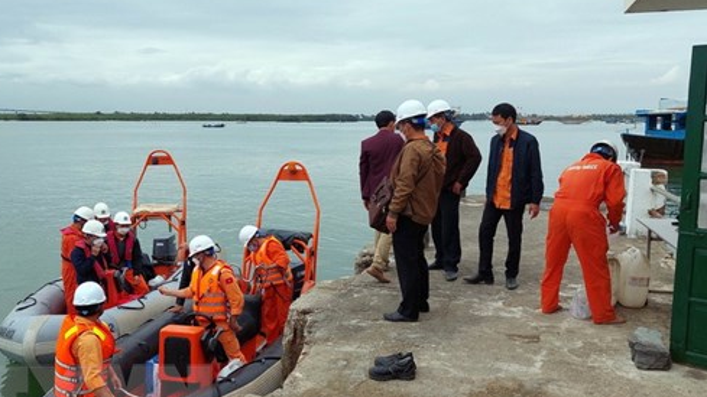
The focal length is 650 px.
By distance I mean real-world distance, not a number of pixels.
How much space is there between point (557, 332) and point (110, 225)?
540 centimetres

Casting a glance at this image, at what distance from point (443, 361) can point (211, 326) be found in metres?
2.10

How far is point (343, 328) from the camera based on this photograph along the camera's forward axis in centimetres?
472

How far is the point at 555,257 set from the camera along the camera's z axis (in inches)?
194

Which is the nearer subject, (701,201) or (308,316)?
(701,201)

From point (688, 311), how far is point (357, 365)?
80.7 inches

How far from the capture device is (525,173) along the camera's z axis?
18.3ft

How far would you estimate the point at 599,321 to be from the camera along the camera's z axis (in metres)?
4.82

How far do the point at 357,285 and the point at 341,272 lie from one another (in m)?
8.46

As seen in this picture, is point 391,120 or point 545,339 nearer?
point 545,339

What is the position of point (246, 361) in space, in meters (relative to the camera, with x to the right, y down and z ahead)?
(-0.95, 1.45, 5.70)

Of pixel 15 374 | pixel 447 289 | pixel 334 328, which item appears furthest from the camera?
pixel 15 374

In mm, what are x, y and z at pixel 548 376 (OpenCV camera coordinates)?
(1156, 1054, 3857)

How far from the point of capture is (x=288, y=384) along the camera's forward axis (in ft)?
12.3

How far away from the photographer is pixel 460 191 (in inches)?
238

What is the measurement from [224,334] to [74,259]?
2.51 metres

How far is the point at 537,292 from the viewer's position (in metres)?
5.70

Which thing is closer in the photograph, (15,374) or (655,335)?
(655,335)

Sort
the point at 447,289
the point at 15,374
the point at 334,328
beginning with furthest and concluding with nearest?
the point at 15,374, the point at 447,289, the point at 334,328

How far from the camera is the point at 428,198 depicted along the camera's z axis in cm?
481

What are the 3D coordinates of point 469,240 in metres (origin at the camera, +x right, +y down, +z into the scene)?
(1.45, 0.53, 8.18)

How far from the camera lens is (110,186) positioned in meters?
28.9

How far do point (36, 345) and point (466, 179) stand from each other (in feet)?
15.1
